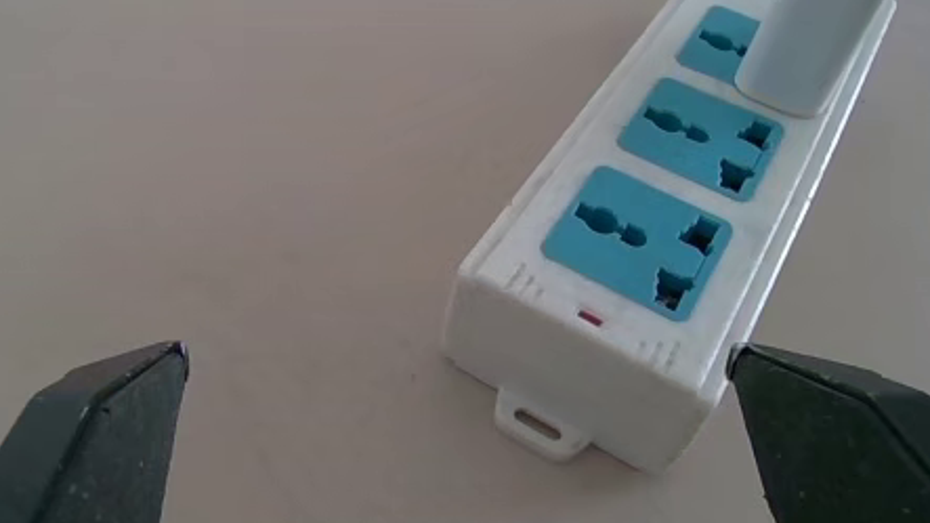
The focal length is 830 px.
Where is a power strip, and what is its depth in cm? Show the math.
Position in the image: (603, 301)
Edge pixels: (552, 151), (783, 257)
Size in the image = sqrt((783 - 552)^2 + (257 - 151)^2) = 254 px
Real size ≈ 5.6 cm
Distance from the camera = focal length * real size / size in the image = 830 * 5.6 / 254 = 18.3 cm
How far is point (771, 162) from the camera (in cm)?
19.6
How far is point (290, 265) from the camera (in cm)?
22.4
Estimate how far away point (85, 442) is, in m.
0.07
